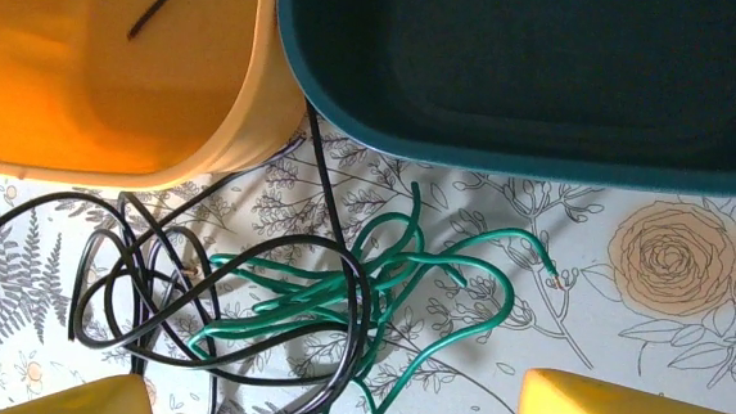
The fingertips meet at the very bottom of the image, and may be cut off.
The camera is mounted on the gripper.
Need the left-right offset of the orange bin seen at <40, 90> wrt the fingertips. In centimetres, please. Leave out the unit. Positive means right.
Answer:
-14.2
Compute the distance along the gripper's forward axis from the finger tips to the orange bin seen at <40, 90>. In centimetres, please. Leave out the unit.
Answer:
17.8
In image space from the wrist cam, does the gripper go up or down toward the orange bin seen at <40, 90>?
Answer:
up
